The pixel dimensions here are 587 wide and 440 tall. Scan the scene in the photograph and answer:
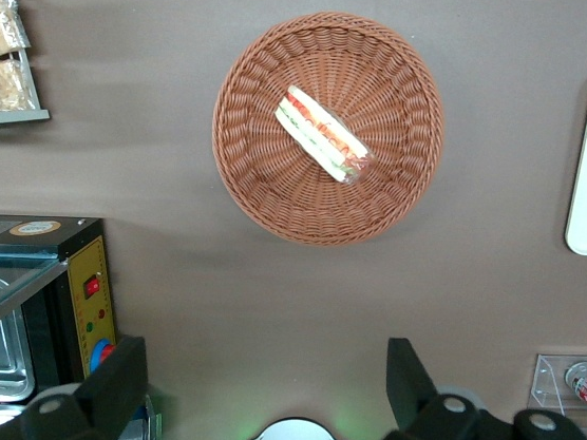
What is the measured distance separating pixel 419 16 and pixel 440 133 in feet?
0.513

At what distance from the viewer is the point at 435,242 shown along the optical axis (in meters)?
0.611

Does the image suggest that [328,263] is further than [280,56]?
Yes

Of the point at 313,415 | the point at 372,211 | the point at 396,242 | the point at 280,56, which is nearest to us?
the point at 280,56

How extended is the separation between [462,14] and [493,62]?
75 millimetres

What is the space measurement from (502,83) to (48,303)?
2.122ft

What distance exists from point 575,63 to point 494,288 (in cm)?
33.5

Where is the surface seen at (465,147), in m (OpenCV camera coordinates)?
(0.241, -0.102, 0.567)

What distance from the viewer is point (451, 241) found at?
2.001 ft

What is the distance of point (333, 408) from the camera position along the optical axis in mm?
712

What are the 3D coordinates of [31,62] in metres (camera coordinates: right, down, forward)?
(-0.359, -0.216, 0.560)

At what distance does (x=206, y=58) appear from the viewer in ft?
1.796

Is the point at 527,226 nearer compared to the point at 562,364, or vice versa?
the point at 527,226

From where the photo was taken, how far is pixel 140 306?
66.8 centimetres

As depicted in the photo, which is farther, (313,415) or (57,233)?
(313,415)

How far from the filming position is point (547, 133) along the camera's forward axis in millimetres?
556

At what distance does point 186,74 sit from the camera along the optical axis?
555 millimetres

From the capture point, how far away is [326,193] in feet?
1.917

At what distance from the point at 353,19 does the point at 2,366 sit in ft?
2.067

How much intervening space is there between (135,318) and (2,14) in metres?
0.460

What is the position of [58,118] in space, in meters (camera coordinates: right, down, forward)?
(-0.334, -0.144, 0.582)

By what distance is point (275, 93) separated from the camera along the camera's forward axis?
54.7 cm

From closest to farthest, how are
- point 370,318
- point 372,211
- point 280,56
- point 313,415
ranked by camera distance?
point 280,56 < point 372,211 < point 370,318 < point 313,415
